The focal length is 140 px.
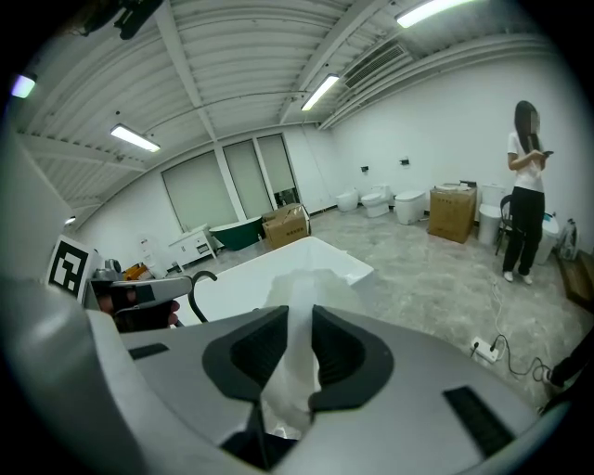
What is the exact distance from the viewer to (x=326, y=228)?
2937mm

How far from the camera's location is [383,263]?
1.46 metres

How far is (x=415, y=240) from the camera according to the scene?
1.63 metres

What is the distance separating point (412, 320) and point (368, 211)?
2.42m

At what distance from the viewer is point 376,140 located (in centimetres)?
256.8

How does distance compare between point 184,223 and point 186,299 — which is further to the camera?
point 184,223

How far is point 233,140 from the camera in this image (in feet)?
9.87

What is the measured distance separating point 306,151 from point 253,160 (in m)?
1.55

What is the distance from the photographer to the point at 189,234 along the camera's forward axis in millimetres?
2743

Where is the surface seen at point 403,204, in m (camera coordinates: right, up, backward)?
(1.700, 0.563, -2.013)

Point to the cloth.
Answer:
(295,357)

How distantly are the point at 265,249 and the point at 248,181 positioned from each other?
6.597ft

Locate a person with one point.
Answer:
(527, 185)

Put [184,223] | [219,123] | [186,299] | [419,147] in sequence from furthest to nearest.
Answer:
1. [184,223]
2. [219,123]
3. [419,147]
4. [186,299]

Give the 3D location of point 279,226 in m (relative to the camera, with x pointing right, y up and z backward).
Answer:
(-0.389, 0.203, -2.484)

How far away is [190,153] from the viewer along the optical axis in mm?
2682

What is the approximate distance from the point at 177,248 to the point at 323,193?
4.24m

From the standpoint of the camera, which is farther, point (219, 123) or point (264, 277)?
point (219, 123)

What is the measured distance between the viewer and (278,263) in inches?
47.46
